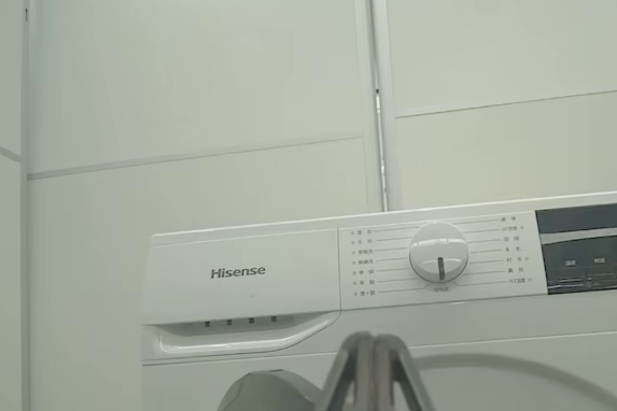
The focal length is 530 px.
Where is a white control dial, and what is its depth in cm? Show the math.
Position in the image: (438, 254)
Edge pixels: (417, 274), (460, 231)
Apparent size = √((460 − 417)² + (274 − 231)²) = 61 px
Real size ≈ 4.5 cm
Distance from the camera = focal length × real size / apparent size = 530 × 4.5 / 61 = 39.1 cm
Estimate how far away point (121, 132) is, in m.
1.024
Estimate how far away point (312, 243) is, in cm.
37.9
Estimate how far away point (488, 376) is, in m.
0.385
